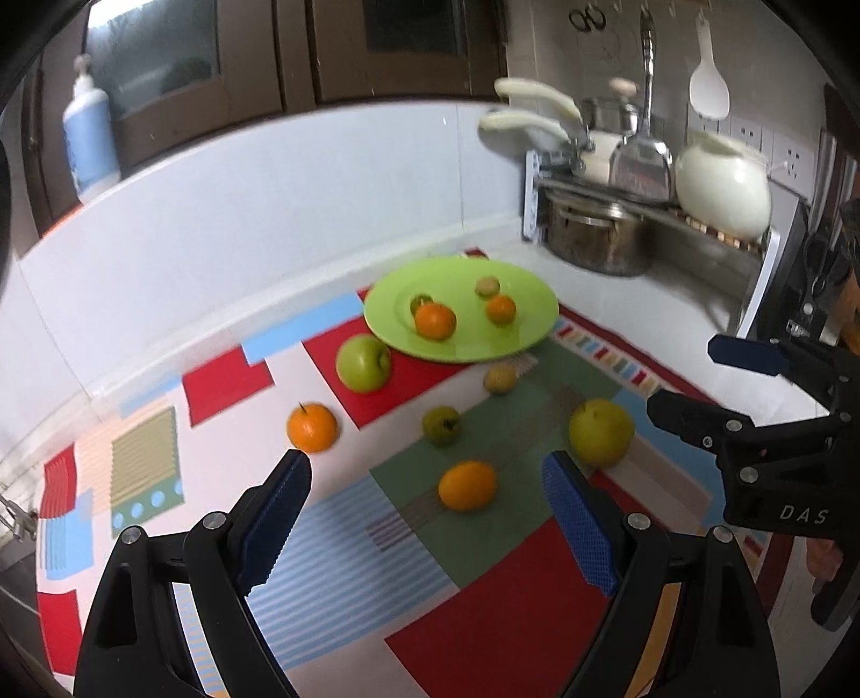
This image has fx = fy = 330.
With the gripper opened to 80 millimetres, will the green apple located at 363,362 fit between the fingers? Reply YES or NO.
Answer:
YES
Between the round lime-green plate located at 530,317 and the patchwork mat located at 515,617, which is nearer the lens?
Answer:
the patchwork mat
Let me know the depth of the green apple located at 363,362. A rough figure will do. Write numbers in words.
Answer:
two hundred sixty-eight millimetres
